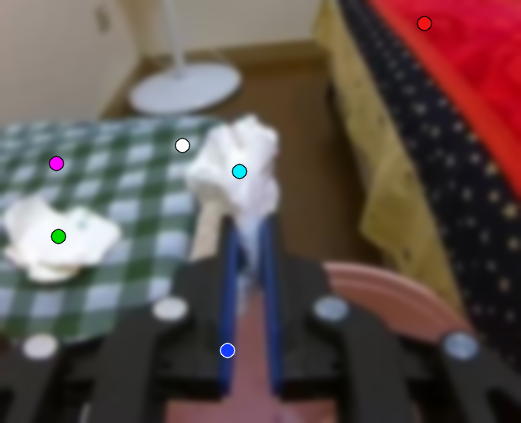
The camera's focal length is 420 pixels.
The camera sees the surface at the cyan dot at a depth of 133 mm.
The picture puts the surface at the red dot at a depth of 438 mm.
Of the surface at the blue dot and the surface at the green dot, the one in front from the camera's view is the surface at the blue dot.
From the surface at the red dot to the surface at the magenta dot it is 518 mm.
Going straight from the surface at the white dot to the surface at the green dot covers 200 mm.
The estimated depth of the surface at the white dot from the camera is 515 mm.
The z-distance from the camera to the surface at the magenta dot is 533 mm.
